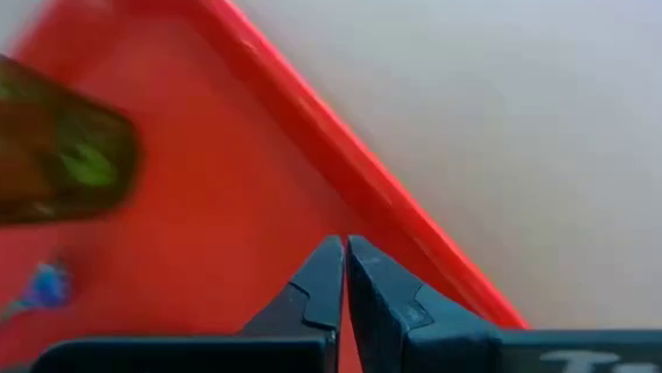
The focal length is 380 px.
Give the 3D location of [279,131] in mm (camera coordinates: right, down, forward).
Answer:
(-27, -28, 195)

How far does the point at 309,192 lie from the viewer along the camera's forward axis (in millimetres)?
189

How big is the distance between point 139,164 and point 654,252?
0.248 meters

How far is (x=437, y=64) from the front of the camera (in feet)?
0.603

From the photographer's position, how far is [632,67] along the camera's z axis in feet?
0.538

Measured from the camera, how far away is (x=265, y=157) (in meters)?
0.195

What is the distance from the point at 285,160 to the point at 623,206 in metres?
0.149

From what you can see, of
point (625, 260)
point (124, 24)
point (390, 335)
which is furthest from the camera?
point (124, 24)

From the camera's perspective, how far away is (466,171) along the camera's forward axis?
0.176m

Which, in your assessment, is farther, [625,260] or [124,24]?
[124,24]

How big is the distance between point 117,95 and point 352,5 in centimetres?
14.2

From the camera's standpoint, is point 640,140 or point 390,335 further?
point 640,140

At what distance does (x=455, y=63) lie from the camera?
7.15 inches

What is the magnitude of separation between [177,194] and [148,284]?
53mm

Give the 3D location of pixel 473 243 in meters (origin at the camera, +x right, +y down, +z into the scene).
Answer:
(0.064, 0.026, 0.172)

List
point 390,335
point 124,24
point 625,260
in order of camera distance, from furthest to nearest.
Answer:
point 124,24 → point 625,260 → point 390,335

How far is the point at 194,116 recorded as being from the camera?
206mm

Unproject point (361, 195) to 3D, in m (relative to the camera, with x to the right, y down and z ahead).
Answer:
(0.014, 0.004, 0.175)

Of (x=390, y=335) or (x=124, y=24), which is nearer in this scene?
(x=390, y=335)

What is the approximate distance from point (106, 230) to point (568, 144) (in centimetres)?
24.1

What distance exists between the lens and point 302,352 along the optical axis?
34 millimetres

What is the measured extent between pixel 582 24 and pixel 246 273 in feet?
0.636

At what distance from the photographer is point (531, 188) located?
168mm
